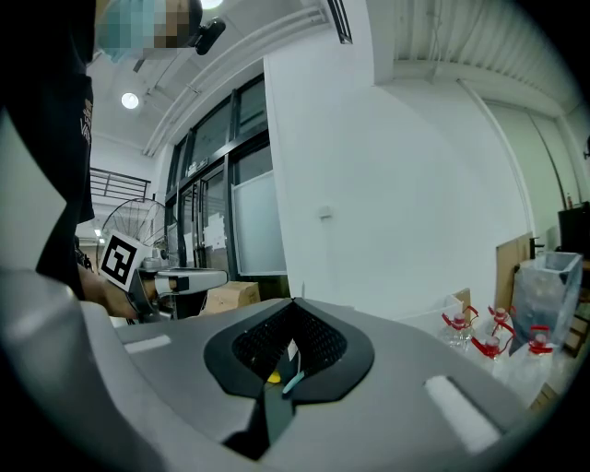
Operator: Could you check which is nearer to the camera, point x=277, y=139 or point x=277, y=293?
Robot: point x=277, y=139
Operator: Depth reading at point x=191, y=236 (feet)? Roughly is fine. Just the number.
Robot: 7
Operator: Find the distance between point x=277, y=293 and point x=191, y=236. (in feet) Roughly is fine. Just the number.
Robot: 6
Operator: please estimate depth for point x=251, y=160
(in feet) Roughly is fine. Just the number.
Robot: 6
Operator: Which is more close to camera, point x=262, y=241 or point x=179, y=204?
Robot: point x=262, y=241
